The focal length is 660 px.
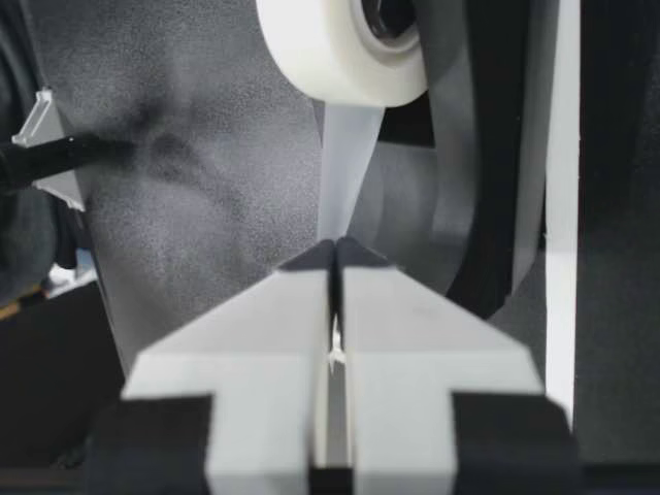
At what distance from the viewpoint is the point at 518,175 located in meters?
0.170

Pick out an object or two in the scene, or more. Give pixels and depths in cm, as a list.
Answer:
- free tape strip [345,175]: 16.3 cm

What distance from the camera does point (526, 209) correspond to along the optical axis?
180 millimetres

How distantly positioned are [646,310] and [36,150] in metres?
0.336

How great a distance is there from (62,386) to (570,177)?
1331mm

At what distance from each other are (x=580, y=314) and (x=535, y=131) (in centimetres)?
5.9

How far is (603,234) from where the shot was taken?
0.603 ft

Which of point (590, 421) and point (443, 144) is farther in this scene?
point (590, 421)

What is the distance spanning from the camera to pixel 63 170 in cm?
39.8

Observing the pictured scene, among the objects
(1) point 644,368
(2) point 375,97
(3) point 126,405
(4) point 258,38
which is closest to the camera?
(3) point 126,405

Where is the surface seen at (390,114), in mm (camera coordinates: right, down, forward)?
(17, -37, 172)

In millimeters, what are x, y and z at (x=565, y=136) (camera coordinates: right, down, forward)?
(66, -33, 182)

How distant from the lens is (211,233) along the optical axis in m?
0.324

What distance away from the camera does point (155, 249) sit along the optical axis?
1.215ft

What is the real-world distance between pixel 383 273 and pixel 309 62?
6.9cm

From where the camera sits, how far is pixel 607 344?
0.194 meters

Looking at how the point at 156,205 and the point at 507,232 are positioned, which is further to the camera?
the point at 156,205

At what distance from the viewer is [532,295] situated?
207mm
